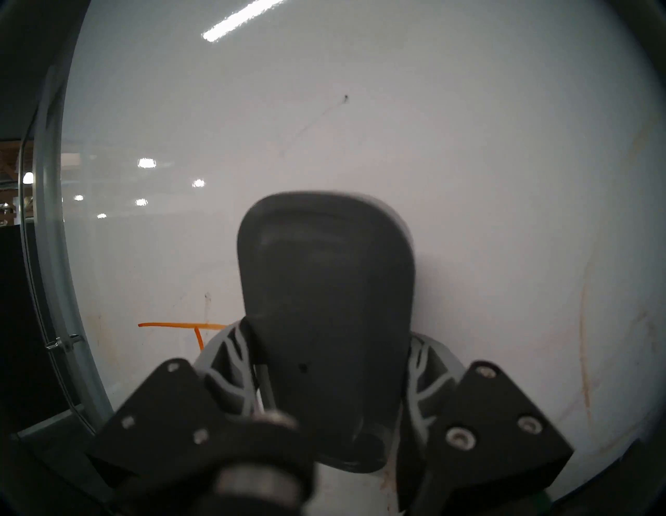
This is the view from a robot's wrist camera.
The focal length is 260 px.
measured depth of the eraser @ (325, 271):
7 cm
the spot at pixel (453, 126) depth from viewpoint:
8 cm
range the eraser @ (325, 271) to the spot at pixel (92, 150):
27 cm
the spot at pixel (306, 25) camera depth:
10 cm
